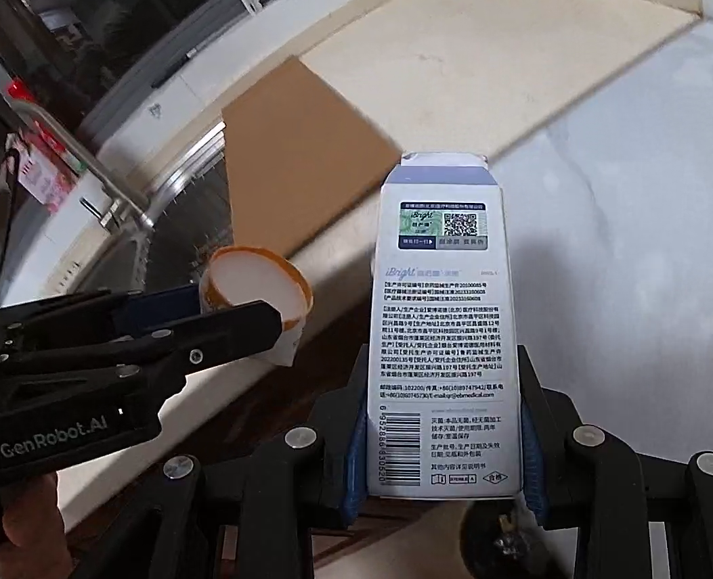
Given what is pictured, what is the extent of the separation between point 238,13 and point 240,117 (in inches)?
9.93

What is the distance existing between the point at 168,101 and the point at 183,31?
0.457 feet

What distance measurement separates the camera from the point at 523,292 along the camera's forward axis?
0.200 meters

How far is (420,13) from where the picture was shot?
19.08 inches

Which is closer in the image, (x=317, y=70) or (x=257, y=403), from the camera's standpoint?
(x=257, y=403)

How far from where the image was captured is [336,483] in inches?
2.80

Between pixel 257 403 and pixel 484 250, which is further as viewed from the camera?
pixel 257 403

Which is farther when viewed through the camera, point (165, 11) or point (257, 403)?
point (165, 11)

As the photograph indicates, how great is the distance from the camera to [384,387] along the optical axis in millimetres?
96

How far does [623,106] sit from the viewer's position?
221mm

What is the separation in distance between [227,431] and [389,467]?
0.254 metres

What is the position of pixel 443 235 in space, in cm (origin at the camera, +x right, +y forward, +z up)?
(2.3, 10.8, 1.4)

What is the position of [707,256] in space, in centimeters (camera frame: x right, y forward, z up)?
(16.9, 14.9, 1.3)

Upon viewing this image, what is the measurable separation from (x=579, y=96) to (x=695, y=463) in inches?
10.98

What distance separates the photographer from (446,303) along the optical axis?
10.0 centimetres

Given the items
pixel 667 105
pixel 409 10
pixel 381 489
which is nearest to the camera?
pixel 381 489

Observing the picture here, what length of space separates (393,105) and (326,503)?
14.18 inches

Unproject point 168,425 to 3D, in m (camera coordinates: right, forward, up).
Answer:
(-0.145, 0.279, -0.101)

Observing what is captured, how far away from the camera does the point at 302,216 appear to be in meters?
0.322

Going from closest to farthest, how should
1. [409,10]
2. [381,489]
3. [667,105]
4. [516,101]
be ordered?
[381,489] < [667,105] < [516,101] < [409,10]

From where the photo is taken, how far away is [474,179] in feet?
0.377

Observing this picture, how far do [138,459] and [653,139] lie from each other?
440 mm

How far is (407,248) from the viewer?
108 millimetres
